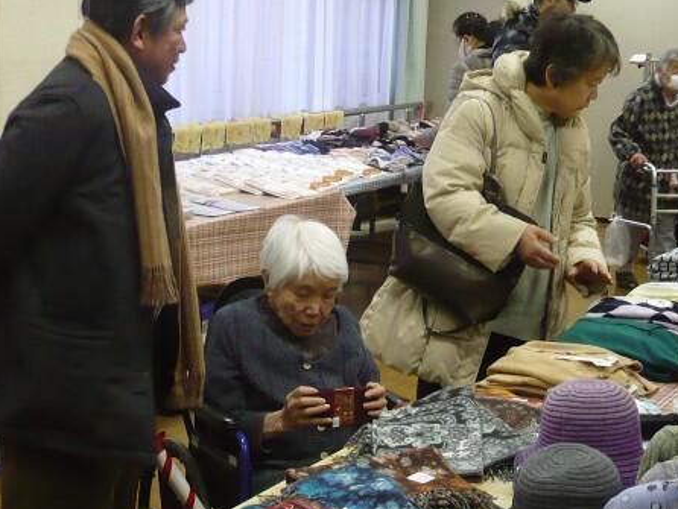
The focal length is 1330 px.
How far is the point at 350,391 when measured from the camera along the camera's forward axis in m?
2.85

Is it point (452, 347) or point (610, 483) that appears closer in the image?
point (610, 483)

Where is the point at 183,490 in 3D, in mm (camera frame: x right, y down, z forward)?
(-338, 512, 2864)

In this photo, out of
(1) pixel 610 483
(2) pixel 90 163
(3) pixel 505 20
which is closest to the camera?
(1) pixel 610 483

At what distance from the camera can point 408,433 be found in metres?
2.59

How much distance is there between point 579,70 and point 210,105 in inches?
180

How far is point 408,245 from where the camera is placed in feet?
11.2

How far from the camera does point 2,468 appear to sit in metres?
2.43

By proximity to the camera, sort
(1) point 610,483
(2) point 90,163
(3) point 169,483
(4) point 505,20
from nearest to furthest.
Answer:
(1) point 610,483
(2) point 90,163
(3) point 169,483
(4) point 505,20

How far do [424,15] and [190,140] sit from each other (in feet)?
11.8

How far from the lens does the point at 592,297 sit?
3.65 meters

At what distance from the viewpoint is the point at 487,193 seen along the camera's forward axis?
11.1 ft

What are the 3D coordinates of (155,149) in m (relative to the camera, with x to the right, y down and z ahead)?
(-0.32, -0.18, 2.34)

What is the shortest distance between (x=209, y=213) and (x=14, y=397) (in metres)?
3.18

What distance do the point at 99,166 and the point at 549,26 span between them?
1406 millimetres

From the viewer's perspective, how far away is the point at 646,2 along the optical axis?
35.2ft

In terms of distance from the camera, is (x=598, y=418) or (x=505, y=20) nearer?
(x=598, y=418)

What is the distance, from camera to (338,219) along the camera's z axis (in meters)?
6.28

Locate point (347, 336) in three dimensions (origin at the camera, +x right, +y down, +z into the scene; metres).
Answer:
(0.02, 0.20, 3.15)

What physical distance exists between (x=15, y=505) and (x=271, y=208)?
337cm

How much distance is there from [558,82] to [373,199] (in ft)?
17.9

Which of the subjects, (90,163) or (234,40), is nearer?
(90,163)

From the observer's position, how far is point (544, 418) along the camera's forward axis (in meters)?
2.18
